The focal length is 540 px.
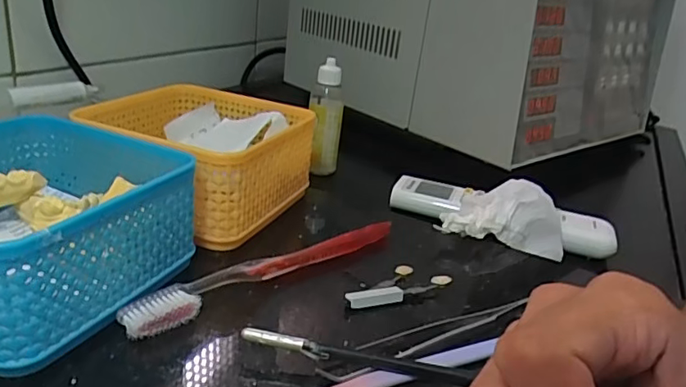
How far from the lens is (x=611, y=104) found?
2.121ft

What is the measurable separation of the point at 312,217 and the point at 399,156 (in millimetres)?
145

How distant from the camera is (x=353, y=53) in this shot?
63.6 centimetres

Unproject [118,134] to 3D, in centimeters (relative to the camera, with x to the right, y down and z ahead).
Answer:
(-13.3, -3.5, 31.9)

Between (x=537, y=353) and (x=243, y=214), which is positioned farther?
(x=243, y=214)

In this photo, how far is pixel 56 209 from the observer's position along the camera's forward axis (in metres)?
0.267

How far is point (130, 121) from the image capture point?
39.8 cm

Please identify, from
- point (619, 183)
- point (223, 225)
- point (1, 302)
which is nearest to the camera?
point (1, 302)

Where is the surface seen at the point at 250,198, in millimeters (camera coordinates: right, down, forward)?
(-58, 3, 338)

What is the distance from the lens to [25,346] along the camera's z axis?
217 millimetres

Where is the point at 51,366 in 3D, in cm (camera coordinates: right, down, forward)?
(-12.5, 7.4, 23.0)

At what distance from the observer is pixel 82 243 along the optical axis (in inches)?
9.03

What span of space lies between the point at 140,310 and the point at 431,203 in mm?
270

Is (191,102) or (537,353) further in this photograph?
(191,102)

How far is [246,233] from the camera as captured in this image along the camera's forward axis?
0.345 m

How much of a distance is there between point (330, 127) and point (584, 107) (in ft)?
0.949

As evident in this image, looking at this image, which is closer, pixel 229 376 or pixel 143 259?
pixel 229 376

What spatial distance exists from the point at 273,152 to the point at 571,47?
1.200ft

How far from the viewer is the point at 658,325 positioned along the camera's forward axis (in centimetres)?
15.0

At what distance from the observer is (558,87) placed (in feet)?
1.822

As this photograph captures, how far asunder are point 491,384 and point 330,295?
0.162 meters

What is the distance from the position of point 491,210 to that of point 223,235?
184mm

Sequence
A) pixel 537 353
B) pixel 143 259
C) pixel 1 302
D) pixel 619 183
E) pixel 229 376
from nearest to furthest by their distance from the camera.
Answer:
pixel 537 353, pixel 1 302, pixel 229 376, pixel 143 259, pixel 619 183
